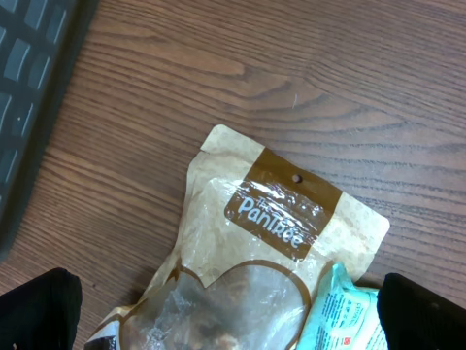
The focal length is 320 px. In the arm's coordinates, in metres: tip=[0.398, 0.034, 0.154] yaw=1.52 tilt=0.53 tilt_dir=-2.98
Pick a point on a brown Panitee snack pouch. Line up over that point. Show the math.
Brown Panitee snack pouch: pixel (274, 225)
Going straight down, the gripper lands at: (247, 233)
Gap right in the image ≈ 0.020 m
Gap up in the image ≈ 0.006 m
Image right, in the arm's axes = (cos(yaw), sin(yaw)) = (cos(1.52), sin(1.52)) = (0.051, 0.999)
Image up, in the arm's axes = (-sin(yaw), cos(yaw)) = (-0.999, 0.051)
Move = gap right × image right + gap up × image up = 0.020 × (0.051, 0.999) + 0.006 × (-0.999, 0.051) = (-0.005, 0.020) m
New position = tip + move = (0.398, 0.034) + (-0.005, 0.020) = (0.393, 0.054) m
Length of the move = √((-0.005)² + 0.020²) = 0.021 m
Lined up already (within 0.02 m)? 0.021 ≥ 0.02, so no
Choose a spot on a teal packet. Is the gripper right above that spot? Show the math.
Teal packet: pixel (343, 327)
Going straight down, the gripper lands at: (247, 233)
Gap right in the image ≈ 0.065 m
Gap up in the image ≈ -0.061 m
Image right, in the arm's axes = (cos(yaw), sin(yaw)) = (cos(1.52), sin(1.52)) = (0.051, 0.999)
Image up, in the arm's axes = (-sin(yaw), cos(yaw)) = (-0.999, 0.051)
Move = gap right × image right + gap up × image up = 0.065 × (0.051, 0.999) + (-0.061) × (-0.999, 0.051) = (0.064, 0.062) m
New position = tip + move = (0.398, 0.034) + (0.064, 0.062) = (0.462, 0.096) m
Length of the move = √(0.064² + 0.062²) = 0.089 m
Lined up (within 0.02 m)? 0.089 ≥ 0.02, so no
